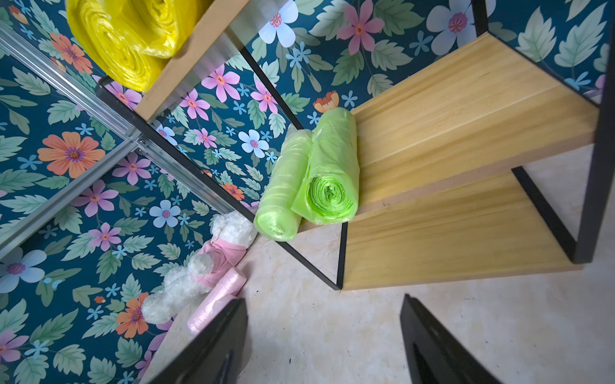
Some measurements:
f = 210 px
1. Which horizontal and vertical shift centers the end effector on the yellow roll at (133, 68)? Roughly is fine.
Slide 13 cm left and 9 cm up.
2. Quick one: fingertip distance to the light green roll at (325, 203)? Roughly is fine.
Roughly 12 cm.
3. By how much should the gripper move forward to bring its tips level with the yellow roll at (133, 68)? Roughly is fine.
It's 11 cm.
